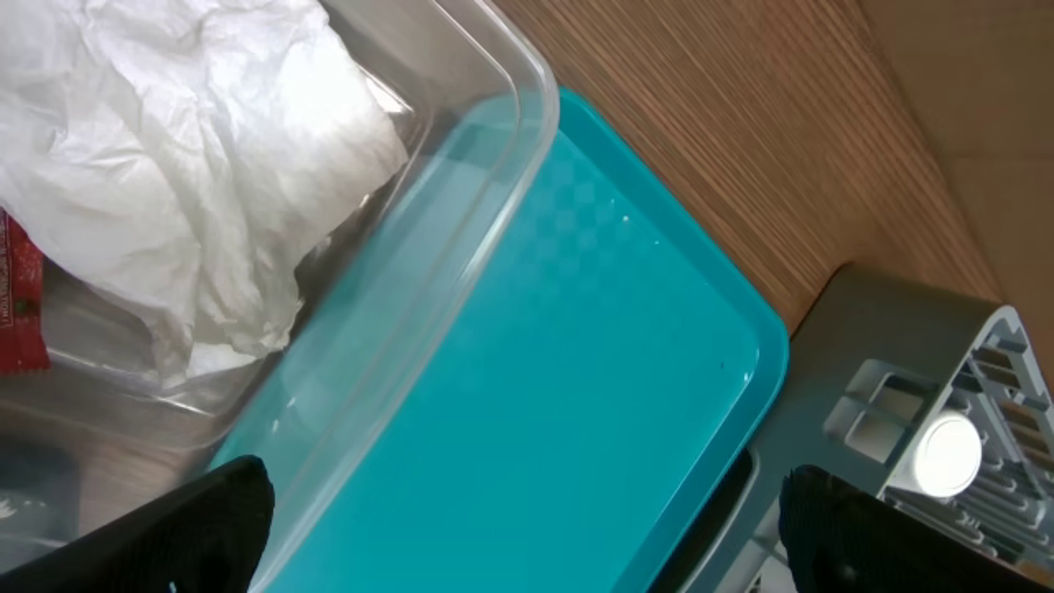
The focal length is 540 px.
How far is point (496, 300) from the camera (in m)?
0.28
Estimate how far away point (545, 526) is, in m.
0.34
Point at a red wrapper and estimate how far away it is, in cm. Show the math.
Pixel: (27, 356)
Opposite edges: (24, 233), (24, 371)
Size in the image = 371 - 233 = 138 px
Physical size ≈ 4.3 cm
Distance = focal length × physical size / size in the image = 540 × 4.3 / 138 = 16.8 cm
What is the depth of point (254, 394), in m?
0.23
